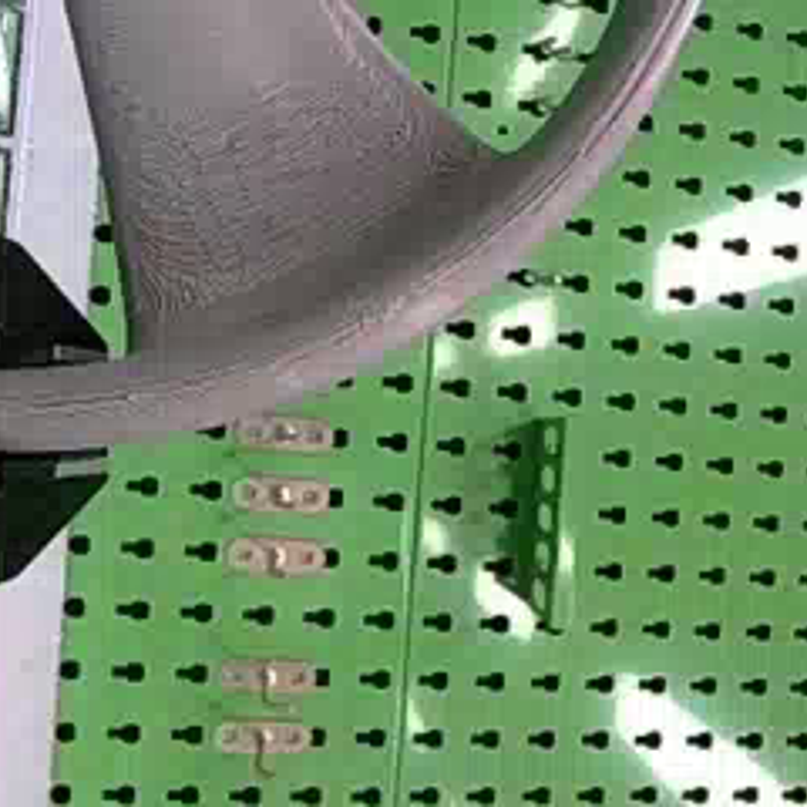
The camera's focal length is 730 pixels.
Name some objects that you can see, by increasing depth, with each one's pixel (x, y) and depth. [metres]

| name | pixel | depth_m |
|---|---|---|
| metal pegboard hook | [277, 684] | 0.591 |
| metal pegboard hook | [274, 556] | 0.595 |

